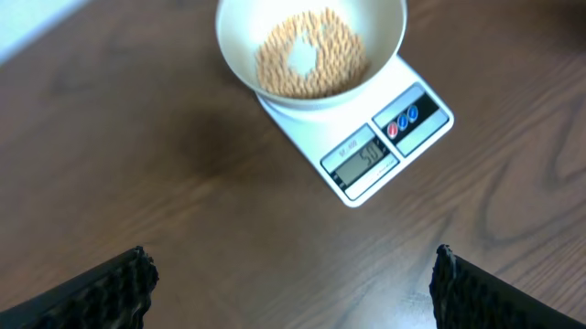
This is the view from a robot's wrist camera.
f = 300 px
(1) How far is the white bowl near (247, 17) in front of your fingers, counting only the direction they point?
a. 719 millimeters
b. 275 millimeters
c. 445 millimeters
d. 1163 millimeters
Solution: b
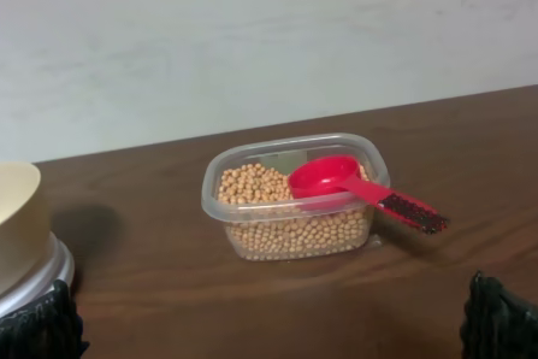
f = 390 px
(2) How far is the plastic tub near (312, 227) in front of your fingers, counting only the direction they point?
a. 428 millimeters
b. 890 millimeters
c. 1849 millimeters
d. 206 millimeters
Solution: d
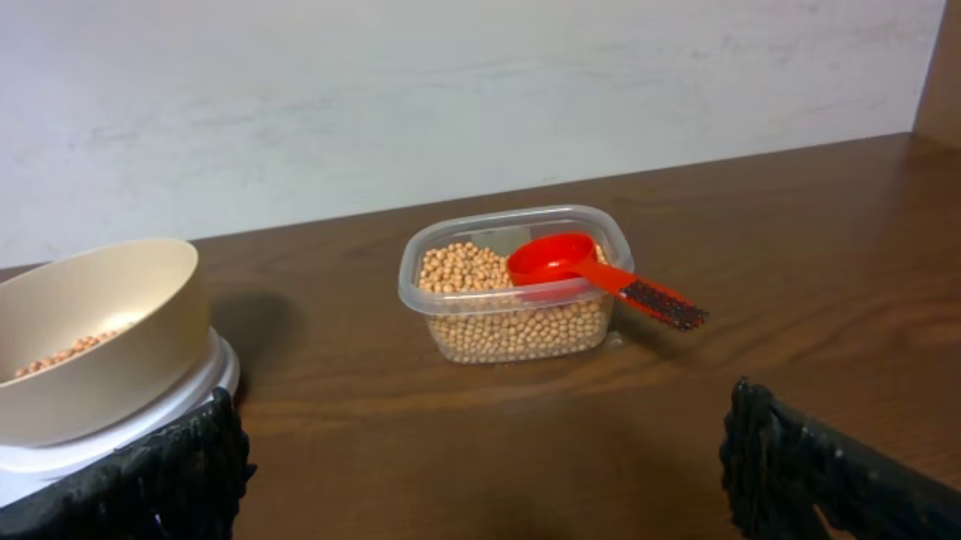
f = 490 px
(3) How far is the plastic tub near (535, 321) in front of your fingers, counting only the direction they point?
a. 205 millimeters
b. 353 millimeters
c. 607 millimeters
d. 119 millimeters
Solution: a
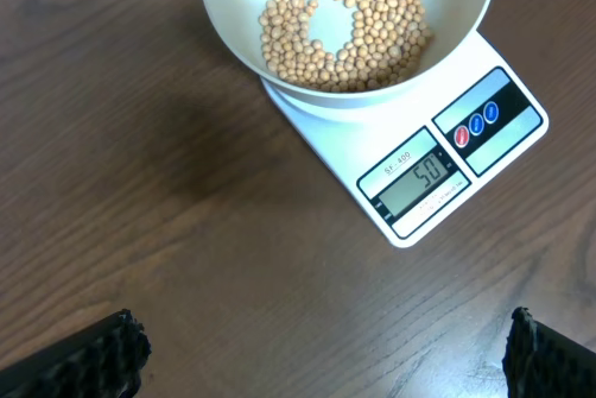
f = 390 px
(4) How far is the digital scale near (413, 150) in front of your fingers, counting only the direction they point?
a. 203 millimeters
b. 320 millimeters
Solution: a
